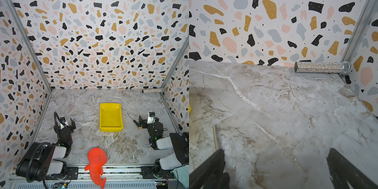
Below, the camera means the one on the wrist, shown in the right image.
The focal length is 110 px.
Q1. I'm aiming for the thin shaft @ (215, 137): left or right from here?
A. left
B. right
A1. A

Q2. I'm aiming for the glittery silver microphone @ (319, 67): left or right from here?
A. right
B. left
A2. A

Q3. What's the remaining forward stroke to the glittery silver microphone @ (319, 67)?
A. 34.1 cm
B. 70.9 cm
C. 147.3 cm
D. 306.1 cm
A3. A

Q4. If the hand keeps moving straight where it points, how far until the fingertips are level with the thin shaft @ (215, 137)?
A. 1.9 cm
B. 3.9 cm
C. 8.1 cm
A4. C

